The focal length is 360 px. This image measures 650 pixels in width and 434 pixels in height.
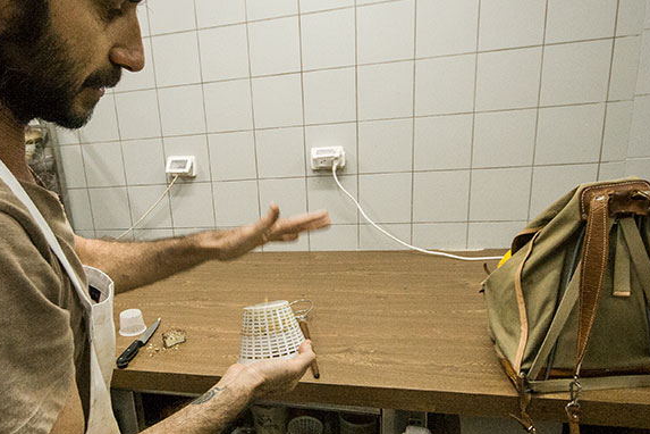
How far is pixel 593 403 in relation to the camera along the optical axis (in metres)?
0.72

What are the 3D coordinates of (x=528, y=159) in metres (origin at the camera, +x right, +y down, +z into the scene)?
(0.67, -0.20, 1.31)

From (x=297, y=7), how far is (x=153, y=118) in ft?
2.27

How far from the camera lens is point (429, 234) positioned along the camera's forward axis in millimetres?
1400

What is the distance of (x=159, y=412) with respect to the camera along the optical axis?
3.43 ft

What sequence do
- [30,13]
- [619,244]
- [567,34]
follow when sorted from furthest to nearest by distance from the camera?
[567,34] > [619,244] > [30,13]

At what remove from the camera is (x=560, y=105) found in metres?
1.26

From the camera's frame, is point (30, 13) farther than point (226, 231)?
No

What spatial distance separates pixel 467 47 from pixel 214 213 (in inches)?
42.6

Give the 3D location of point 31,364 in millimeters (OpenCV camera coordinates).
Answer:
(-308, 153, 349)

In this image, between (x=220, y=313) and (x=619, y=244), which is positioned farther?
(x=220, y=313)

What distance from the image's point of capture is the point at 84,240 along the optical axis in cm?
90

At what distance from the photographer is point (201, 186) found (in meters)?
1.42

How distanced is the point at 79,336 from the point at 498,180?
1.30 metres

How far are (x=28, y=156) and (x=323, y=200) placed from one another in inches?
44.5

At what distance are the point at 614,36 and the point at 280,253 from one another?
129 cm

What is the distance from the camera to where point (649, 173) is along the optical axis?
1.30 metres

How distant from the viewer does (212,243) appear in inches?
32.5

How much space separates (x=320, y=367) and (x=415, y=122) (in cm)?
89

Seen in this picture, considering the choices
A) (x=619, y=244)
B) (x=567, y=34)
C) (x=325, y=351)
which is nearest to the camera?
(x=619, y=244)

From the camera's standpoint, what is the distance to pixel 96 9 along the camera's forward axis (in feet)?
1.48

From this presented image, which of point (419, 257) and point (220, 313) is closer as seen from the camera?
point (220, 313)

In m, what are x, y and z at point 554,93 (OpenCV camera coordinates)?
(0.72, -0.40, 1.25)
